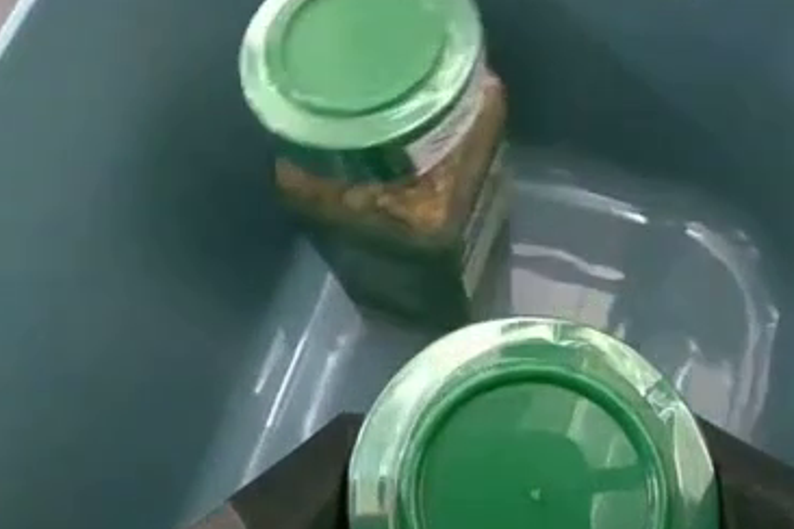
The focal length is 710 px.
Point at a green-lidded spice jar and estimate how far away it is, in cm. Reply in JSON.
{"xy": [369, 83], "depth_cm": 12.4}
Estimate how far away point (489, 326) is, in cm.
9.0
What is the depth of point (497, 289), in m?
0.22
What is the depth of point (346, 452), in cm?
9.0
